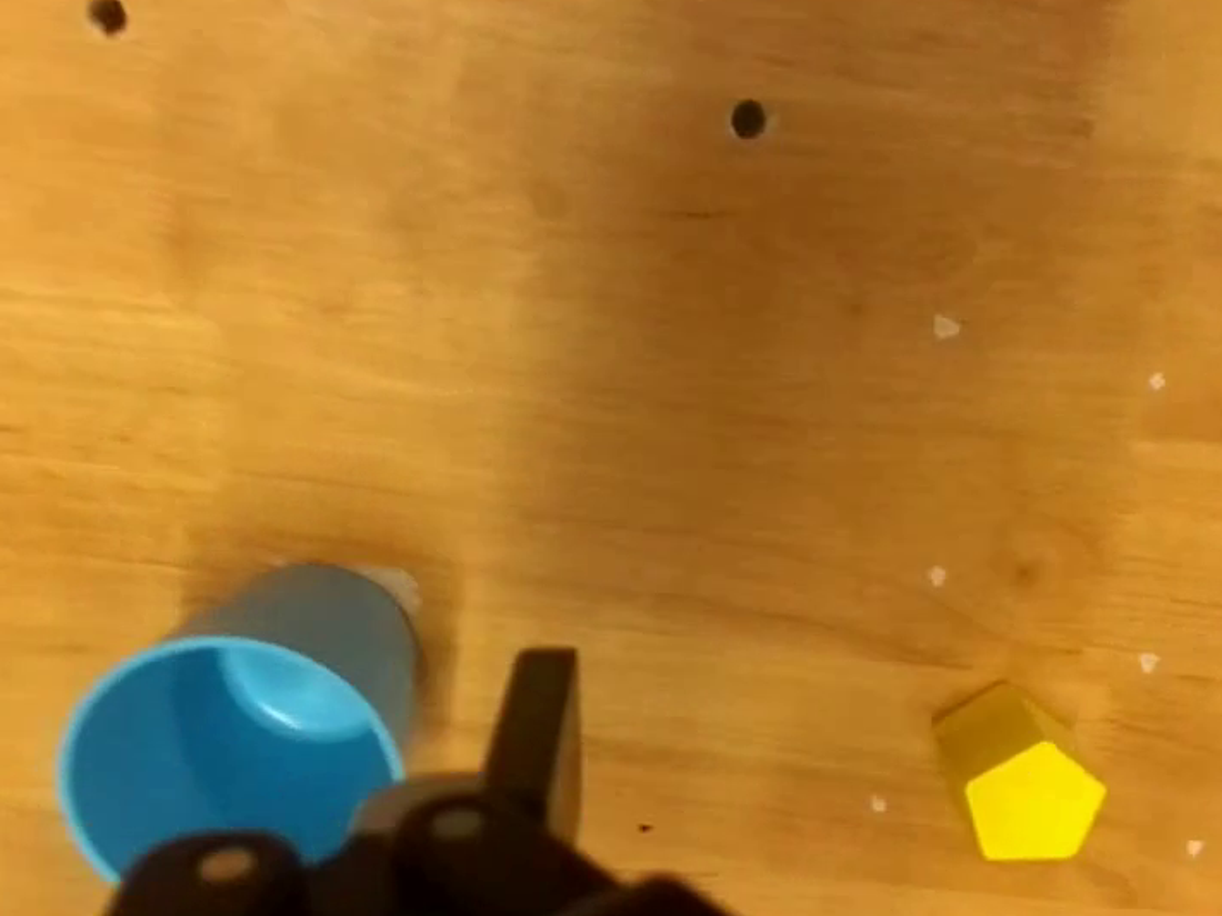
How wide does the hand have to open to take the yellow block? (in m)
0.031 metres
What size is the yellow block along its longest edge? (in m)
0.054 metres
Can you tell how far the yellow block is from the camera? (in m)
0.354 metres
